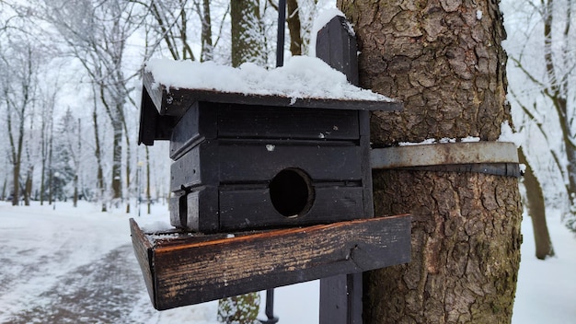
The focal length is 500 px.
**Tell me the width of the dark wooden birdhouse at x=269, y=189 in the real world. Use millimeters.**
I'd estimate 303mm.

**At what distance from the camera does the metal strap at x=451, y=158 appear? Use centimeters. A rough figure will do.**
It's roughly 68cm from the lens.

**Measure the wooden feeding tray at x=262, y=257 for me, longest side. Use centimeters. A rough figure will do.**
Around 30cm, longest side.

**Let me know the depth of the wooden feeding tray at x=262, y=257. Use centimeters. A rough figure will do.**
Around 55cm.

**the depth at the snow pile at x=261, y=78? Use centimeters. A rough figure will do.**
Estimated at 60cm.

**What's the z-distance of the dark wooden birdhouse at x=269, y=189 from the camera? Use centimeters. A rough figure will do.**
63cm, roughly.

